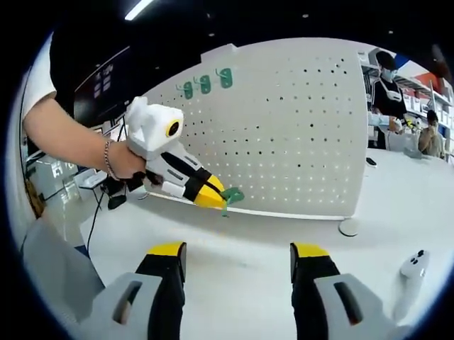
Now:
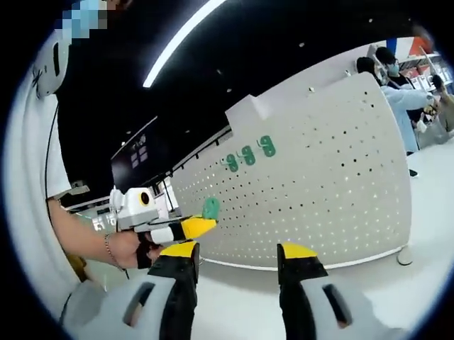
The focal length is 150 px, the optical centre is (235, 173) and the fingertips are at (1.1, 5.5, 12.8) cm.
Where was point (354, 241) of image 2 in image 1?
[295, 193]
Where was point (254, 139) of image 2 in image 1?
[213, 68]
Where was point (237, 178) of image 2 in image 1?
[190, 105]
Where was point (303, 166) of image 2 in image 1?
[258, 104]
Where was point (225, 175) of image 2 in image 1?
[179, 101]
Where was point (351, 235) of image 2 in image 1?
[294, 185]
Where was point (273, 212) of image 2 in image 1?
[218, 143]
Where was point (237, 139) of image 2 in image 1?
[199, 68]
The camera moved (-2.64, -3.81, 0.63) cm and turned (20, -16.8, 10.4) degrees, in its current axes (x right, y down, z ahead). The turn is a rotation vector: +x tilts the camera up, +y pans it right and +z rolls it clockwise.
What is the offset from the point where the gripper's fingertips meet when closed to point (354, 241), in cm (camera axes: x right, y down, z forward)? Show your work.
In image 1: (295, 193)
Lens distortion: too large to triangulate
Depth ≈ 21.3 cm
Right of the camera ≈ 24.6 cm
Down from the camera ≈ 14.1 cm
From the fingertips = (right, down, depth) − fingertips = (24.6, 14.1, 21.3) − (1.1, 5.5, 12.8) = (23.5, 8.6, 8.5) cm
Between the fingers? no
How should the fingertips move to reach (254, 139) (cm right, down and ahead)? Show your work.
In image 1: (213, 68)
Lens distortion: too large to triangulate
Depth ≈ 31.9 cm
Right of the camera ≈ 4.1 cm
Down from the camera ≈ -7.5 cm
From the fingertips = (right, down, depth) − fingertips = (4.1, -7.5, 31.9) − (1.1, 5.5, 12.8) = (3.0, -13.0, 19.1) cm
Between the fingers? no
